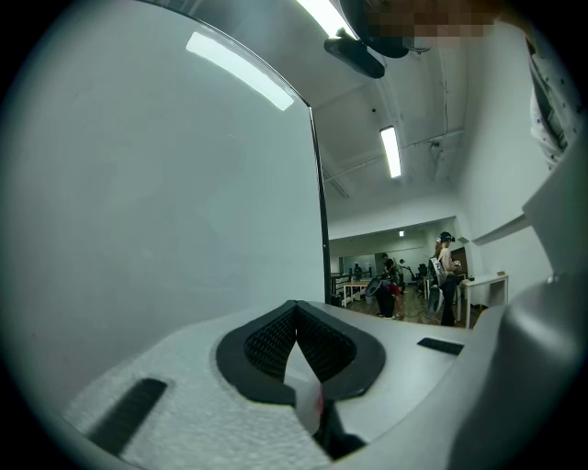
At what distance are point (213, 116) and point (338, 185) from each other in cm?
361.8

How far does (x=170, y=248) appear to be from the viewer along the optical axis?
83mm

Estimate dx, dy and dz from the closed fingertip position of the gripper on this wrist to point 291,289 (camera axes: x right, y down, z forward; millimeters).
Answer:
(-11, 19, 61)

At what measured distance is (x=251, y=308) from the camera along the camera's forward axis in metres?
0.13

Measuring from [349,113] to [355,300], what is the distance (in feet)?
16.99

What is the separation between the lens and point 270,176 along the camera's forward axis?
0.587 ft

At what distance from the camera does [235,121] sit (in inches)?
5.63

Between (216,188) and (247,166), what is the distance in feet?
0.17

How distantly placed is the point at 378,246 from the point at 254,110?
5667 millimetres

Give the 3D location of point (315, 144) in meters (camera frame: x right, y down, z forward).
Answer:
(0.054, -0.221, 0.309)

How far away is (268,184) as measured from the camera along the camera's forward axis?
0.17m

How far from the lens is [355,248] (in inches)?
197.86

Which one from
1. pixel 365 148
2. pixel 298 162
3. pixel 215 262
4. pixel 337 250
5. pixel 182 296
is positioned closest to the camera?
pixel 182 296

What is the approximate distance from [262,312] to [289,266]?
0.216ft

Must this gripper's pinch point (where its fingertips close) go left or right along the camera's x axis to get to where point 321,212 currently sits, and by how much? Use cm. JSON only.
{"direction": "right", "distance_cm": 4.3}

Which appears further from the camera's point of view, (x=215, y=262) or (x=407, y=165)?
(x=407, y=165)

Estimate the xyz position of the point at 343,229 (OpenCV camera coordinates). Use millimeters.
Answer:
(1414, -92, 3858)

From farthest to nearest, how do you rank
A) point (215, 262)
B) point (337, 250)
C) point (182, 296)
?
point (337, 250) → point (215, 262) → point (182, 296)

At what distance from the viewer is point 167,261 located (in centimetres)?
8.0

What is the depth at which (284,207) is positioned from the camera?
189 millimetres

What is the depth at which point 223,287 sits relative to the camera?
111mm

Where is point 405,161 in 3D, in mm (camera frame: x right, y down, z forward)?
(2319, -1501, 2230)

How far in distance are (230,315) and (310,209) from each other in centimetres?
19.0

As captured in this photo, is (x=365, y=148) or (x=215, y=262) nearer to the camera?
(x=215, y=262)

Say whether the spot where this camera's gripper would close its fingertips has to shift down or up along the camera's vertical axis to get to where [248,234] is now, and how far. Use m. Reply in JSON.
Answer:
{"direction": "up", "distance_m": 0.052}

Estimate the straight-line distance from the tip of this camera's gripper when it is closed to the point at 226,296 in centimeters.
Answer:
6.8

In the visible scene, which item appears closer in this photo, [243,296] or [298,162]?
[243,296]
